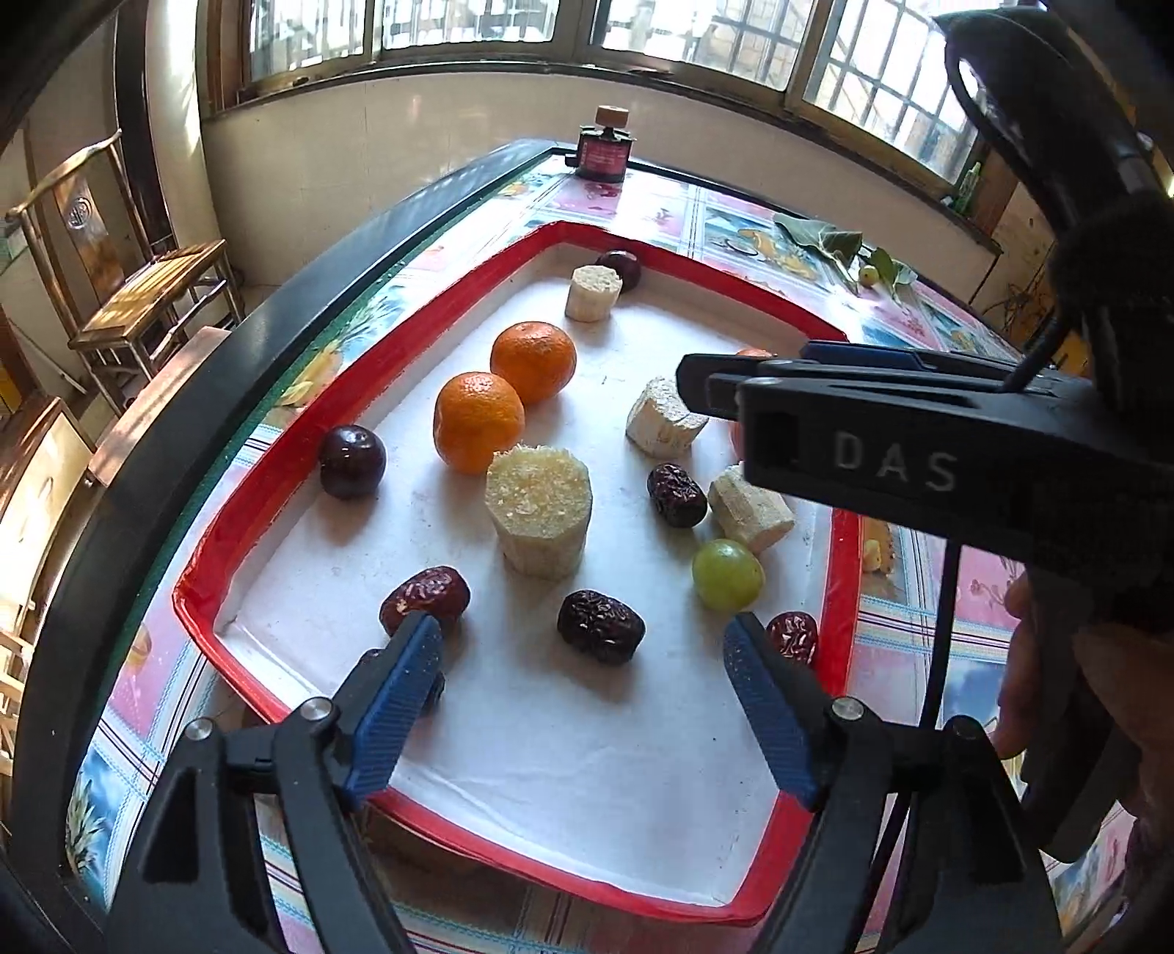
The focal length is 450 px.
Is the date at [438, 591] at a smaller or larger distance from the camera than the small dark bottle at [605, 144]? Say closer or farther. Answer in JSON. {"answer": "closer"}
Can you tell me if the green grape at [727, 574] is narrow enough for a gripper that opens to 0.01 m? Answer in JSON. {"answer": false}
Using the date at [438, 591] as the anchor, which vertical direction in the image is the tray at [625, 787]? Answer up or down. Answer in JSON. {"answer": "down"}
Toward the date at [438, 591] in the image: is the small dark bottle at [605, 144] moved up or down? Answer in JSON. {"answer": "down"}
The tray at [625, 787] remains still. In the picture, must the green grape at [727, 574] travel down or up to get to it? Answer in JSON. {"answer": "down"}
The tray at [625, 787] doesn't move. Which way, right or left, does the date at [438, 591] need to travel in the image to reach it? Answer in JSON. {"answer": "right"}
Given the green grape at [727, 574], is the date at [438, 591] left or right of it in the image? Answer in JSON. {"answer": "left"}
